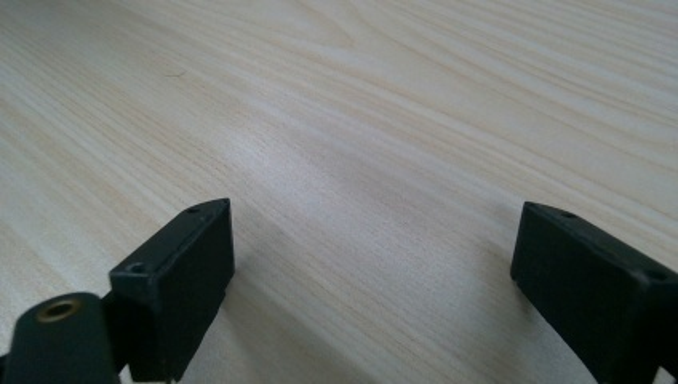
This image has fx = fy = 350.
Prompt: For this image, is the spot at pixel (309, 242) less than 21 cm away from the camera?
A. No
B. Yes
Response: B.

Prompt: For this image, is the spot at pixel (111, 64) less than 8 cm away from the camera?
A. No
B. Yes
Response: A.

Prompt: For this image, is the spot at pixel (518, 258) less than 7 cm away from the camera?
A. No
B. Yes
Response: A.

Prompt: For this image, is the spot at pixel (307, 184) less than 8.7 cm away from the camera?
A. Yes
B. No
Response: B.

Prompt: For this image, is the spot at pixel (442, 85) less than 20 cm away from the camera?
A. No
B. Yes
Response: B.

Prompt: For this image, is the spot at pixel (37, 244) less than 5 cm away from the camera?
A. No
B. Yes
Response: A.

